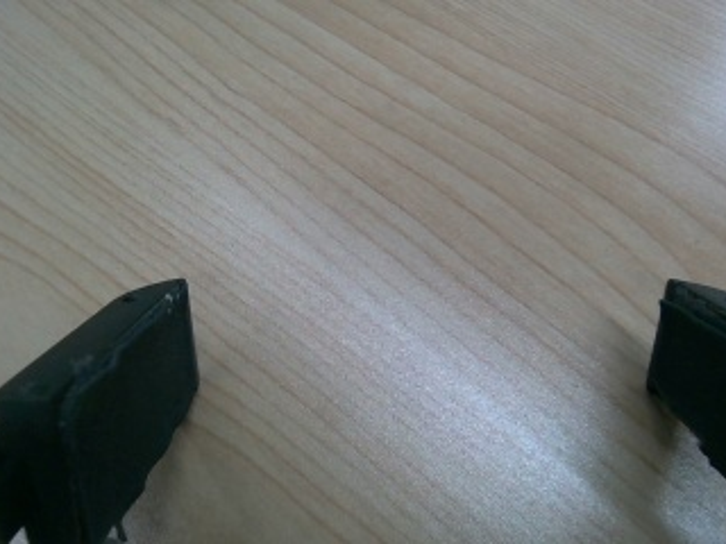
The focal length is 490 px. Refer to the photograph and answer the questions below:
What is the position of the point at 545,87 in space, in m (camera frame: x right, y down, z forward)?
(0.051, -0.051, 0.134)

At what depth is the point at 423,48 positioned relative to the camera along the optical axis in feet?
0.467

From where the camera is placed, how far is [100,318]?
7.2 centimetres

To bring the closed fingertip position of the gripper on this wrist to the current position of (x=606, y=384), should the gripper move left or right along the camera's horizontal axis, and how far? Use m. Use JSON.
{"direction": "right", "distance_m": 0.037}

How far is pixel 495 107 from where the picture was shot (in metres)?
0.131

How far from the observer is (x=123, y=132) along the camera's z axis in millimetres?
131

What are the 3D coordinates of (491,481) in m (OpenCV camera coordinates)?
(0.024, 0.039, 0.090)

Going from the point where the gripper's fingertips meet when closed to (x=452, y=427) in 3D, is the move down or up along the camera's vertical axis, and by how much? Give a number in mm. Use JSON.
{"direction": "down", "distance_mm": 24}

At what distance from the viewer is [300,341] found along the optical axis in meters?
0.103

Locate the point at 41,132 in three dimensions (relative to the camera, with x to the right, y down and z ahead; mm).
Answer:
(-85, -37, 132)

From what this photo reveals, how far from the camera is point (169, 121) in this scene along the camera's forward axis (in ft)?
0.435

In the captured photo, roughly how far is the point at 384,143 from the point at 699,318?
81mm

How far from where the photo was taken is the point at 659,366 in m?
0.087

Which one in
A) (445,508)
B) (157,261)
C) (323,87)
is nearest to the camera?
(445,508)

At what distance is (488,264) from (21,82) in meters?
0.139

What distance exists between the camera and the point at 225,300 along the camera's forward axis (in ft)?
0.355

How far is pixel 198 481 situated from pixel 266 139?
0.269ft

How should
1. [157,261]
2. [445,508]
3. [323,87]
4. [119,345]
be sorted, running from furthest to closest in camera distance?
[323,87]
[157,261]
[445,508]
[119,345]

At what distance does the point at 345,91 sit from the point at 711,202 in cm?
9.6

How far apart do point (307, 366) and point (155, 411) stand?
0.111 feet

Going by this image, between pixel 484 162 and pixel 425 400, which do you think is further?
pixel 484 162

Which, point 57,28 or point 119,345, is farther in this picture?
point 57,28

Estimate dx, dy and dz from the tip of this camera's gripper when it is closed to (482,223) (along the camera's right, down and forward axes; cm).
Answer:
(1.6, -1.8, 0.3)

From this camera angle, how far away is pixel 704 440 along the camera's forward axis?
0.073 meters

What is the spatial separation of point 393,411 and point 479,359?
21 millimetres

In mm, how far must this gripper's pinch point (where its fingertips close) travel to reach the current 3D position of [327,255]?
23

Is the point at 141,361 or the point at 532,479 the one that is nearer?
the point at 141,361
